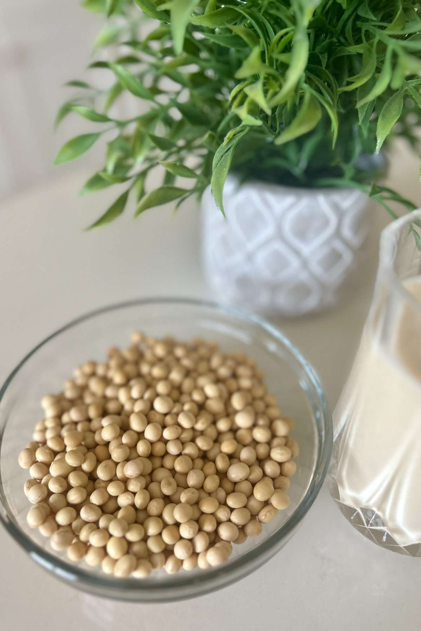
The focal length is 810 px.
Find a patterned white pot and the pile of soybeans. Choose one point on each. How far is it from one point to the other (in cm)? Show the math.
Patterned white pot: at (281, 245), depth ~ 38.1 cm
Pile of soybeans: at (159, 459), depth ~ 33.7 cm
Offset in the image plane ~ 10.8 cm
Depth offset = 38.1 - 33.7 = 4.4 cm
Distance = sqrt(offset in the image plane**2 + depth offset**2) = sqrt(10.8**2 + 4.4**2) = 11.7 cm
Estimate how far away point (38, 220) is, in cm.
47.3
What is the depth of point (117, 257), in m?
0.457
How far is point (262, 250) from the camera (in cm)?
38.7
